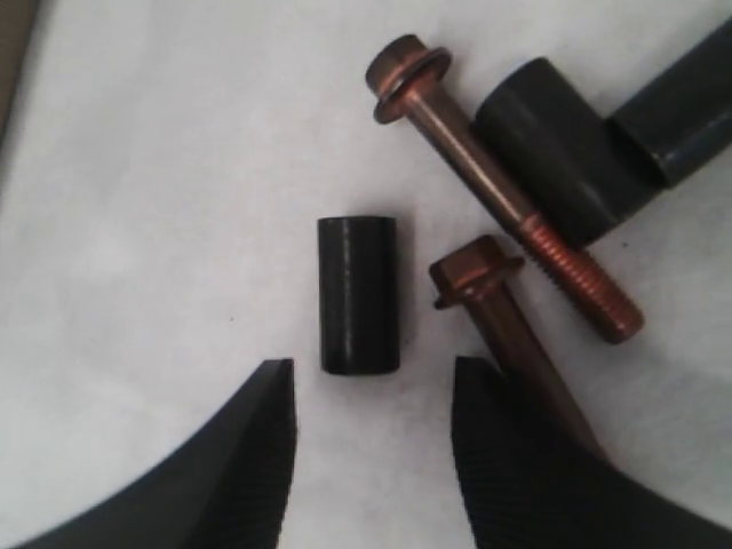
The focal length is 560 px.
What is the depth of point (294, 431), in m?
0.118
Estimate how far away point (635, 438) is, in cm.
11.3
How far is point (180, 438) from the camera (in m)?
0.149
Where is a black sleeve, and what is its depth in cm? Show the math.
Position in the image: (359, 295)
Endpoints: (358, 216), (360, 375)
Size in the image = sqrt((360 - 358)^2 + (375 - 216)^2) = 159 px
True size ≈ 3.3 cm
Distance from the camera = focal length * true size / size in the image = 560 * 3.3 / 159 = 11.6 cm
